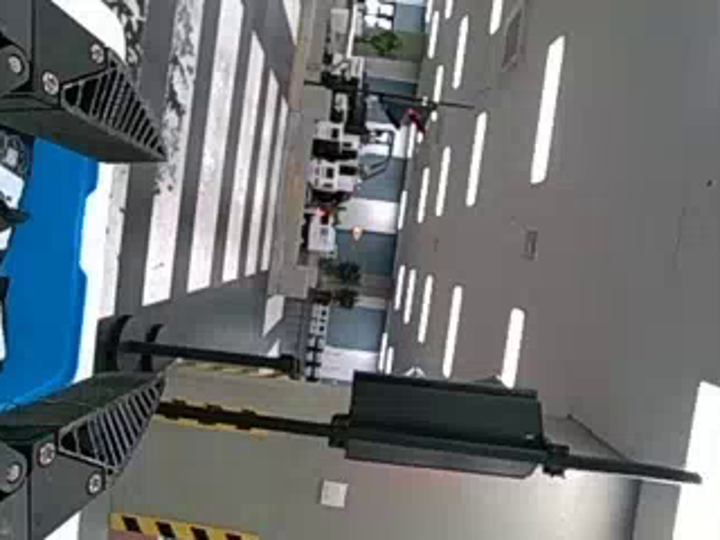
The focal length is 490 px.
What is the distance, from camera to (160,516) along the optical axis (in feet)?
8.106

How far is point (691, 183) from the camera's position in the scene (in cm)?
249.4

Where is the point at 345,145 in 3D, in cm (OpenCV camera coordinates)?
(-30.6, -244.1, 950.2)

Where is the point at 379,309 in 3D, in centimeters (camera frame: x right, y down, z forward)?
(39.7, 87.6, 1088.8)

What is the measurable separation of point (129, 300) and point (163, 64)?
122.2cm

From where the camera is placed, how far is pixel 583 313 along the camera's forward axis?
3.390m

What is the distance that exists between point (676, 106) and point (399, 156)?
26.504ft

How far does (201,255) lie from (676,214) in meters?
2.940

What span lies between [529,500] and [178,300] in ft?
7.778

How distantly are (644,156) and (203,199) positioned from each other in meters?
2.804

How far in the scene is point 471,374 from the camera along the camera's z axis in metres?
5.543

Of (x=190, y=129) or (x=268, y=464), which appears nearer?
(x=268, y=464)

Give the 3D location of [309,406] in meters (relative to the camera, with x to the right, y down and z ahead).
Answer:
(-0.294, 0.778, 2.767)

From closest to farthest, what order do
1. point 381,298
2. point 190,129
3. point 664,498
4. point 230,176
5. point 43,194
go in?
point 43,194, point 664,498, point 190,129, point 230,176, point 381,298

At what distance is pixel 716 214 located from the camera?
7.537ft

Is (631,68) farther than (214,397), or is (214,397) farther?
(631,68)

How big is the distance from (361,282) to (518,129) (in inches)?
230.15

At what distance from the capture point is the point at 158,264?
2.735m

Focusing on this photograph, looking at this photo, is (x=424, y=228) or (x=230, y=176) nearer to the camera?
(x=230, y=176)

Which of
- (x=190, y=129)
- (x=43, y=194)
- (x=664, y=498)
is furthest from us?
(x=190, y=129)

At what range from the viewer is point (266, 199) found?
18.788ft

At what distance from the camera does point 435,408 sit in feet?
5.962

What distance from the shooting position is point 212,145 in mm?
3388
